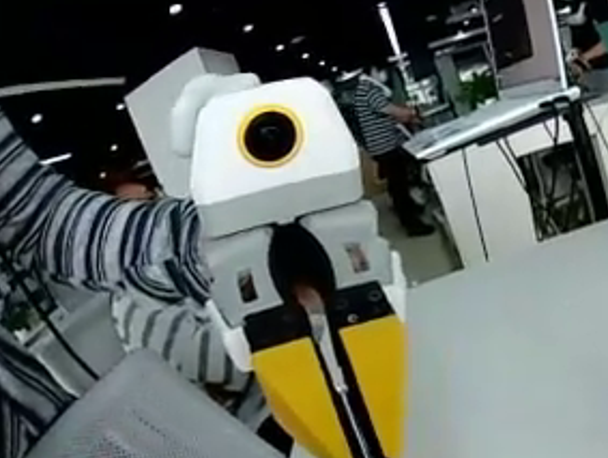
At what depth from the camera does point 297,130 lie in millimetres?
191

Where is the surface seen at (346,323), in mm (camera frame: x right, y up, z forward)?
(14, -31, 147)

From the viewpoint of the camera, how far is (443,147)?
1.966 ft

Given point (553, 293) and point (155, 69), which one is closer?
point (553, 293)

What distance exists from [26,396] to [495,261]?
53.9 cm

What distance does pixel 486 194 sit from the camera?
1977 mm

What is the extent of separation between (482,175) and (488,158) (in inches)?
3.45

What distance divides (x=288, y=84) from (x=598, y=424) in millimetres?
271

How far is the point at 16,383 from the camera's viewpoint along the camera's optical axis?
0.260 m

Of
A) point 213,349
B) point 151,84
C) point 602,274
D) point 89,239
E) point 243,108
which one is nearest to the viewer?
point 243,108

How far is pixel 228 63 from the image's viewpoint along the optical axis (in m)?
4.669

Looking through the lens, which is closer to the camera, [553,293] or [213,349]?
[553,293]

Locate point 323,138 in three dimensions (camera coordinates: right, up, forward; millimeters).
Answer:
(7, 39, 196)

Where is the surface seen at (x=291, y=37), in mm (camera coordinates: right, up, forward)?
(-230, 2304, 5129)

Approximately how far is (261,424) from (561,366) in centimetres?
66.3

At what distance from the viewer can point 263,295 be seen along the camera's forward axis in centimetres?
17.1

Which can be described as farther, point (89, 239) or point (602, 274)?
point (602, 274)

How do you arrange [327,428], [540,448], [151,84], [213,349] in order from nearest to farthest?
[327,428], [540,448], [213,349], [151,84]

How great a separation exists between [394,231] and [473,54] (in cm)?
225.3

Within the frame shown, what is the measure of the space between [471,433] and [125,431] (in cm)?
25.7

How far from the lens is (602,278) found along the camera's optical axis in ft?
1.290

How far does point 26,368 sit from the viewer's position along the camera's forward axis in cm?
27.6

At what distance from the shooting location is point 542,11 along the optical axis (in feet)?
1.858
